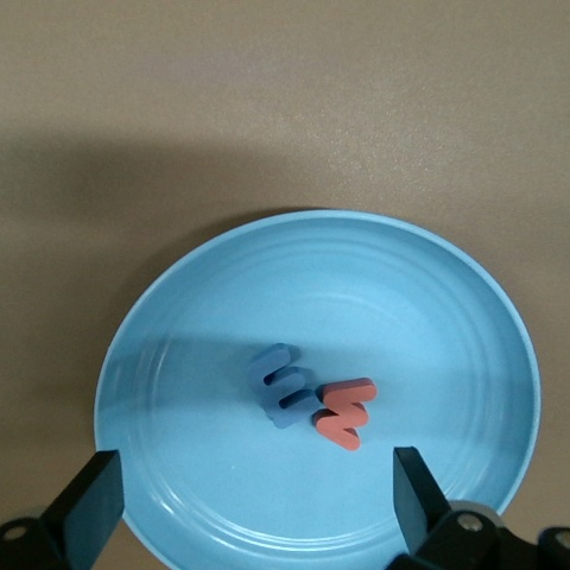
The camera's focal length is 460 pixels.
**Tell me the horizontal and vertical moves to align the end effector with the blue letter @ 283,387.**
0.009 m to the right, 0.008 m up

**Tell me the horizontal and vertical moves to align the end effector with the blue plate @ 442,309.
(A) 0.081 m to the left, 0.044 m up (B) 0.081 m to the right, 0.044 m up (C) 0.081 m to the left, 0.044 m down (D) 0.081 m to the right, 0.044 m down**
(B)

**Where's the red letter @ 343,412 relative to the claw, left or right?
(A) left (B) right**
(B)

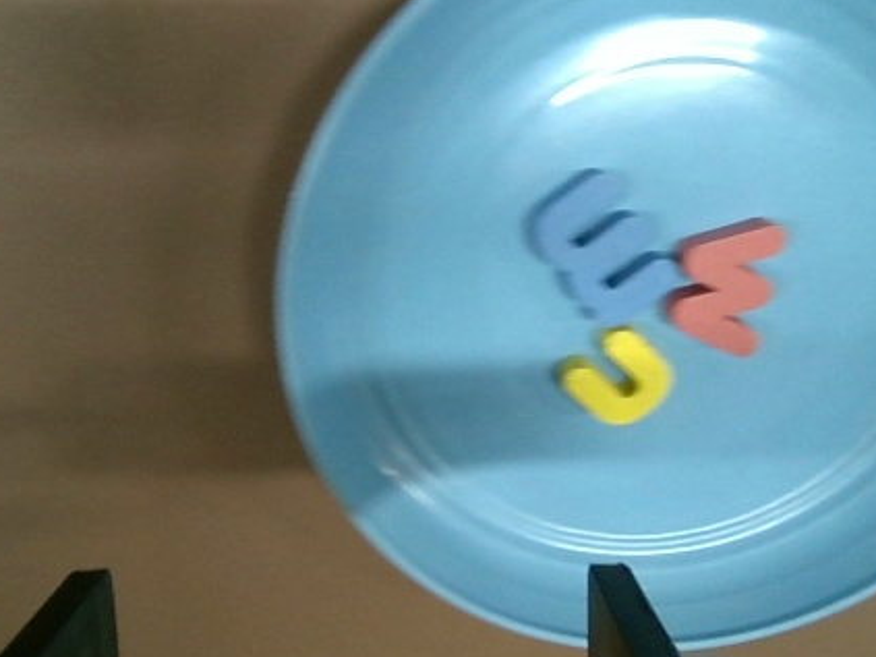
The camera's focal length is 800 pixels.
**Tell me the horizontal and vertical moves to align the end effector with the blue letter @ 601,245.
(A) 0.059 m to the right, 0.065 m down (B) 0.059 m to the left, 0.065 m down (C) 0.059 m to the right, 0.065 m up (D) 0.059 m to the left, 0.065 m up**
(C)

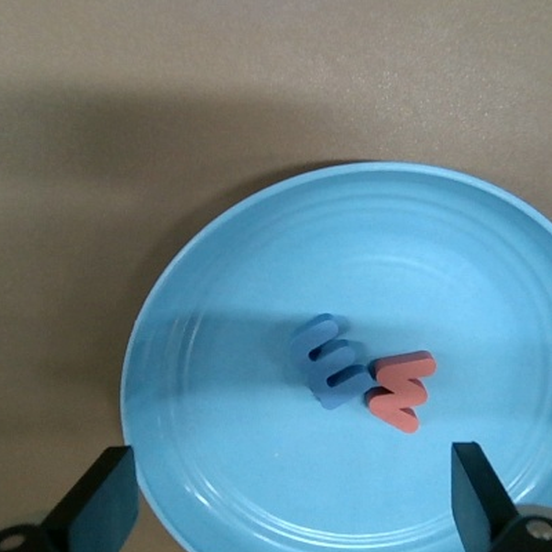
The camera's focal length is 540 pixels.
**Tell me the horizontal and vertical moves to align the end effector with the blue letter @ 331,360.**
0.012 m to the right, 0.011 m up

